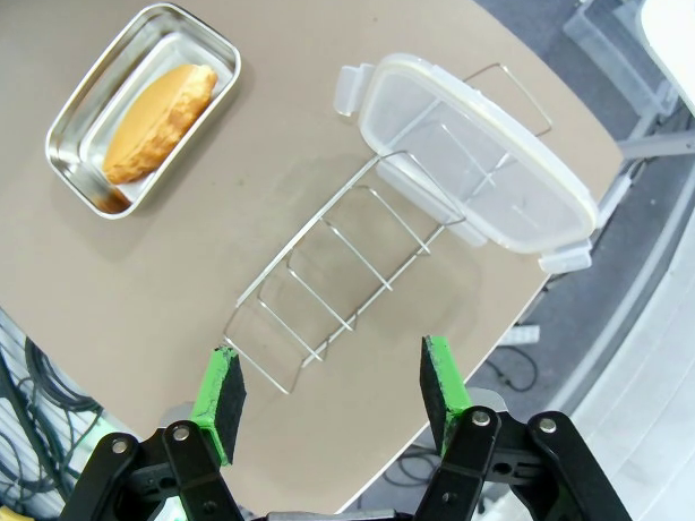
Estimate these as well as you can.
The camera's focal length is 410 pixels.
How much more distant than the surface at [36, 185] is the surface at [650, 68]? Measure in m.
around 0.784 meters
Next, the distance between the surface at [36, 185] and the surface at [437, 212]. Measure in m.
around 0.446 meters
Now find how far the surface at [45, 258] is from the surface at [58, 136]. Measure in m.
around 0.141 meters
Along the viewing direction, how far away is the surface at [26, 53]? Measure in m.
around 0.372 meters
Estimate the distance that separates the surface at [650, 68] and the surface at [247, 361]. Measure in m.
around 1.715 meters
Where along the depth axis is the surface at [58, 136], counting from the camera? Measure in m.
around 0.331 meters
